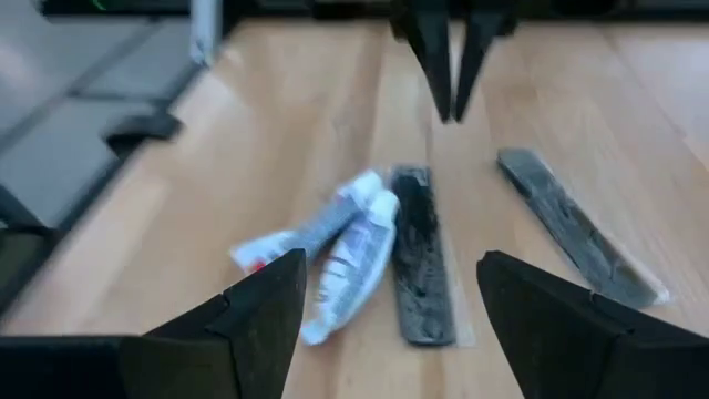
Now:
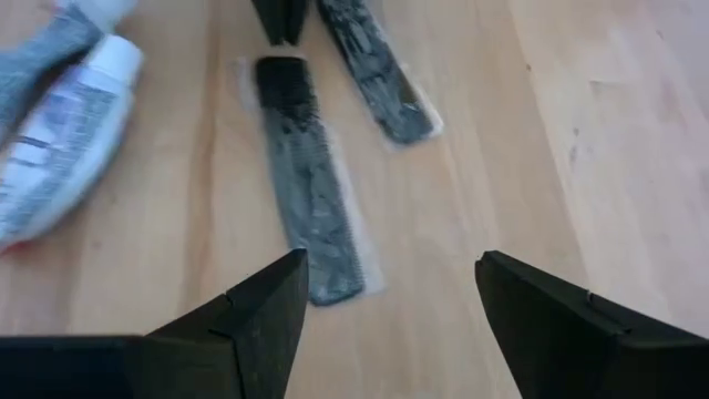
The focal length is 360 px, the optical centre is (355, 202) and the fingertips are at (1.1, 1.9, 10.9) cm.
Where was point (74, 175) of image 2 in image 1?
[364, 285]
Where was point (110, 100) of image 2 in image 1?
[385, 231]
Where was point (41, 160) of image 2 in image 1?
[345, 273]
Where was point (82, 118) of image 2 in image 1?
[369, 244]
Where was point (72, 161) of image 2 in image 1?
[363, 273]
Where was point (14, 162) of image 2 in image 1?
[330, 274]
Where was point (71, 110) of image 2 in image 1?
[362, 238]
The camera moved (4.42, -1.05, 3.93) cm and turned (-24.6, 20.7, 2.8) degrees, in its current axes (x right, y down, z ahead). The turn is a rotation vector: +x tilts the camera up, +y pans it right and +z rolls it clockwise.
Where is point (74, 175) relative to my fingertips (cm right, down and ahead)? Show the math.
Same point in image 1: (364, 285)
Lens distortion: small
Corrected for the turn = (364, 285) rotated by (24.6, -20.7, -2.8) degrees = (228, 129)
Disparity in x = 228 - 74 = 154 px
Pixels from centre = 228 - 355 = -127 px
Depth = (focal length · move right - pixels from centre · move ahead) / disparity = (360 · 4.42 - (-127) · 3.93) / 154 = (1591.2 - (-499.11)) / 154 = 2090.31 / 154 = 13.6 cm
Right of the camera = (x - centre x) · depth / focal length = (74 - 355) · 13.6 / 360 = -10.6 cm
Down from the camera = (y - centre y) · depth / focal length = (175 - 202) · 13.6 / 360 = -1.0 cm
Offset = (right, down, depth) - fingertips = (-10.6, -1.0, 13.6) - (1.1, 1.9, 10.9) = (-11.7, -2.9, 2.7) cm
Would closing now pinch that exact spot? no
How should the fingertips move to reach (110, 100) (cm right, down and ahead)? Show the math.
Same point in image 1: (385, 231)
Lens distortion: small
Corrected for the turn = (385, 231) rotated by (24.6, -20.7, -2.8) degrees = (245, 69)
Disparity in x = 245 - 110 = 135 px
Pixels from centre = 245 - 355 = -110 px
Depth = (focal length · move right - pixels from centre · move ahead) / disparity = (360 · 4.42 - (-110) · 3.93) / 135 = (1591.2 - (-432.3)) / 135 = 2023.5 / 135 = 15.0 cm
Right of the camera = (x - centre x) · depth / focal length = (110 - 355) · 15.0 / 360 = -10.2 cm
Down from the camera = (y - centre y) · depth / focal length = (100 - 202) · 15.0 / 360 = -4.2 cm
Offset = (right, down, depth) - fingertips = (-10.2, -4.2, 15.0) - (1.1, 1.9, 10.9) = (-11.3, -6.1, 4.1) cm
Would closing now pinch that exact spot? no
